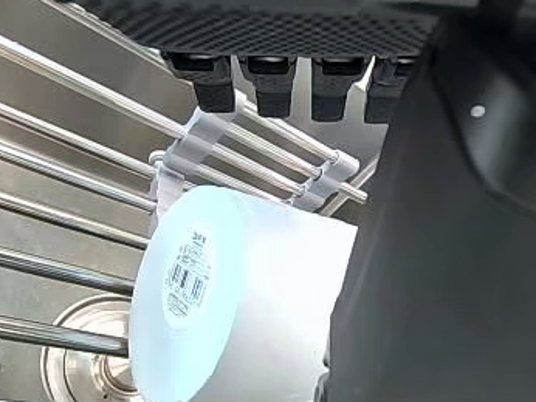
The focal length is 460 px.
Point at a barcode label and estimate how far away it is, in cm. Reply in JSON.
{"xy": [188, 274], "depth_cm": 15.2}
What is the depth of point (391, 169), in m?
0.06
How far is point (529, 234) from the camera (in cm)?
4.3
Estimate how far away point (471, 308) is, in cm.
4.8
